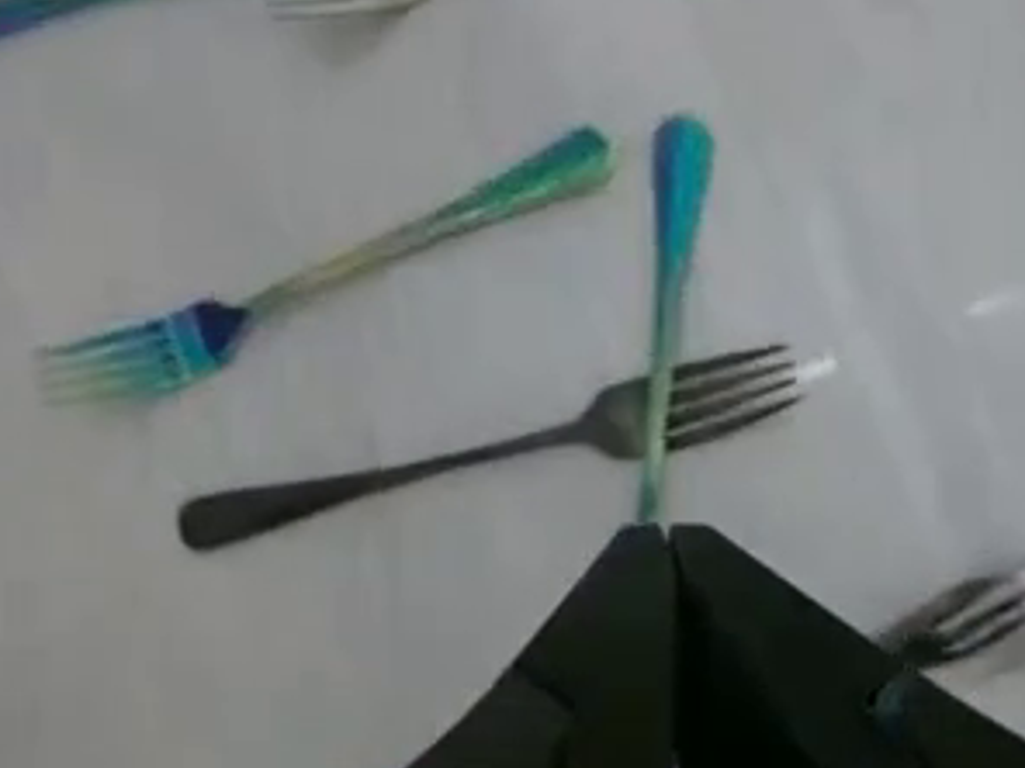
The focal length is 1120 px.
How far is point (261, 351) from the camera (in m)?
0.386
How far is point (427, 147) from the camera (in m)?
0.388
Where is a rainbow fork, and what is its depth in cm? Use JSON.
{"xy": [157, 354], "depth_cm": 38.7}
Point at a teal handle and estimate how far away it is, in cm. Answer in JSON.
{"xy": [680, 140], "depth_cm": 37.3}
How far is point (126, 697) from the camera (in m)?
0.373
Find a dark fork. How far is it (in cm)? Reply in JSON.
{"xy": [735, 389], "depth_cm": 35.6}
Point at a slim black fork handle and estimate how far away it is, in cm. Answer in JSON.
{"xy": [237, 513], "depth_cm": 37.5}
